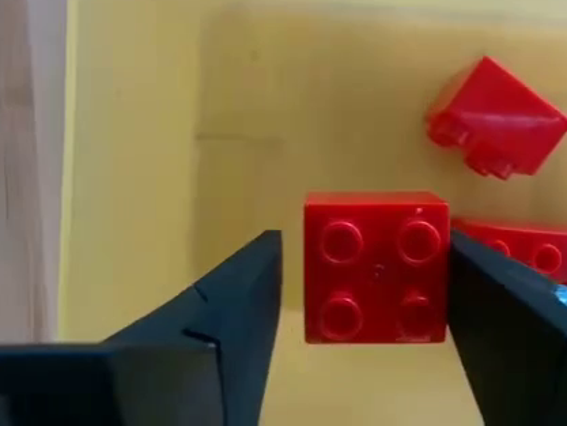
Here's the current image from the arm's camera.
Picture-wise, does getting the tilted red block seen at (498, 120) to the red square four-stud block seen at (377, 275) require moving it down or up?
down

Is the tilted red block seen at (498, 120) narrow enough to fit between gripper fingers opened all the way to 8 cm? (Y/N)
Y

Direction check: does moving the tilted red block seen at (498, 120) to the red square four-stud block seen at (377, 275) mean going left or right in the image?
left

